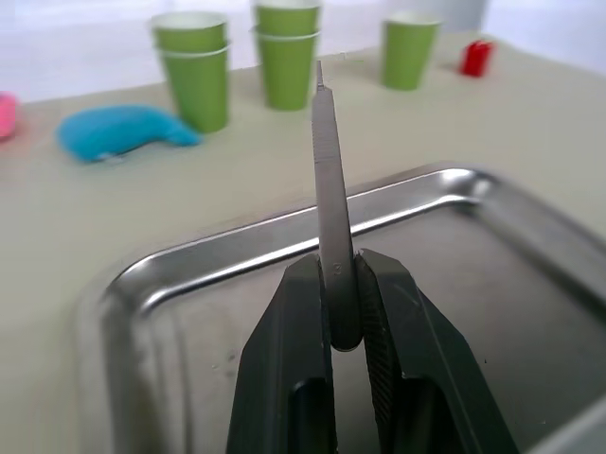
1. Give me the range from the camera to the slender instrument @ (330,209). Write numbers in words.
Four inches
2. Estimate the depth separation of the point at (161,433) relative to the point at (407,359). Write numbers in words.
Four inches
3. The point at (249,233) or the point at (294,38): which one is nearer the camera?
The point at (249,233)
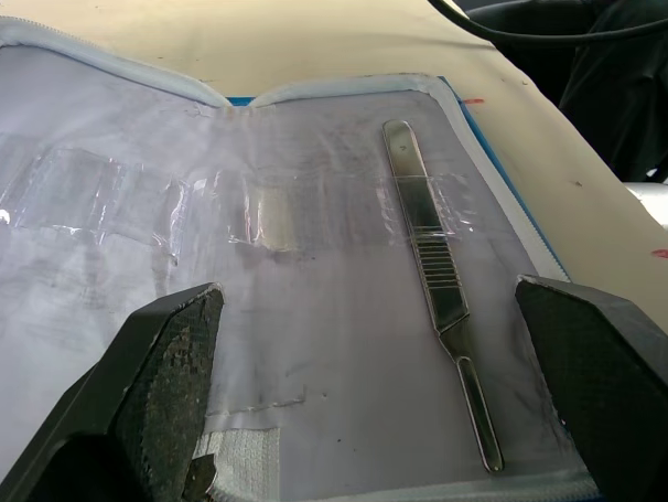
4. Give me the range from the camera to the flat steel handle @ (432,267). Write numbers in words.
Four inches
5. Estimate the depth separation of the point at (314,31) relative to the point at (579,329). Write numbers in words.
Seven inches
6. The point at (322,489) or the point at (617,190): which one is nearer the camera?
The point at (322,489)
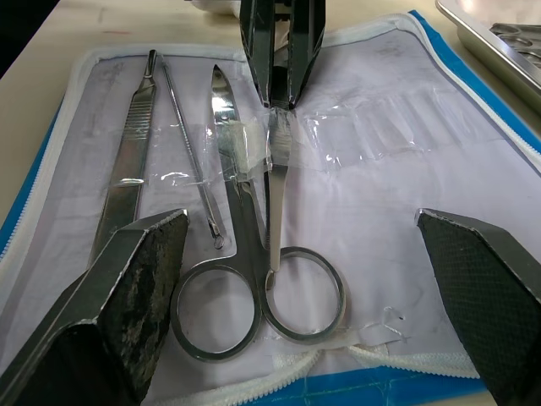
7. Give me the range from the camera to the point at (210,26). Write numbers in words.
Eight inches
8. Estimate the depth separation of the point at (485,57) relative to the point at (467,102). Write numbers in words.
One inch
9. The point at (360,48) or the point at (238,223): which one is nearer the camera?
The point at (238,223)
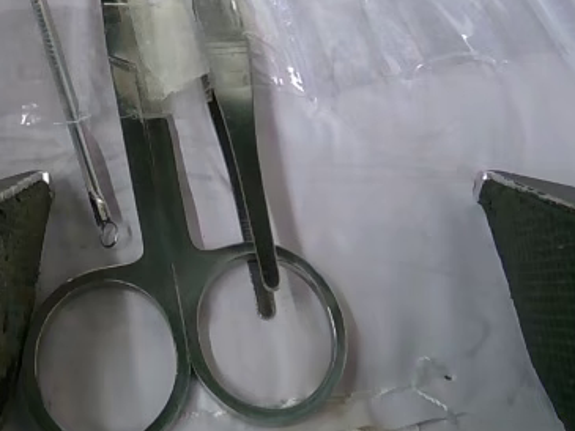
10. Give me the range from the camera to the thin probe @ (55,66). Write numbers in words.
Four inches
